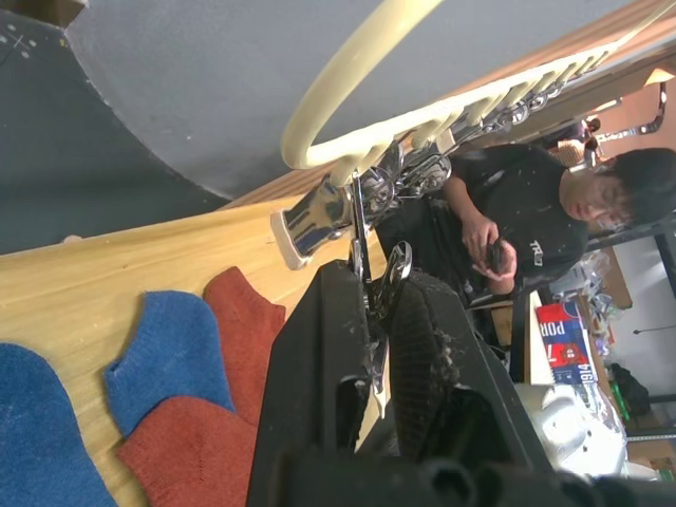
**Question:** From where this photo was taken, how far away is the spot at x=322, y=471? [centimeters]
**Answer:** Approx. 4.8 centimeters

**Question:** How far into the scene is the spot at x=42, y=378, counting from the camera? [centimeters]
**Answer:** Approx. 22.0 centimeters

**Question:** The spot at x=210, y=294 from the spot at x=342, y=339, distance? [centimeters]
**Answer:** Approx. 28.1 centimeters

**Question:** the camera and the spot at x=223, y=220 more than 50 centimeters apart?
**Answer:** No

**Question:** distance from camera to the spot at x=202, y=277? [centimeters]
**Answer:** Approx. 33.1 centimeters

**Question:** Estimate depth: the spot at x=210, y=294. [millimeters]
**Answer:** Approx. 328 millimeters

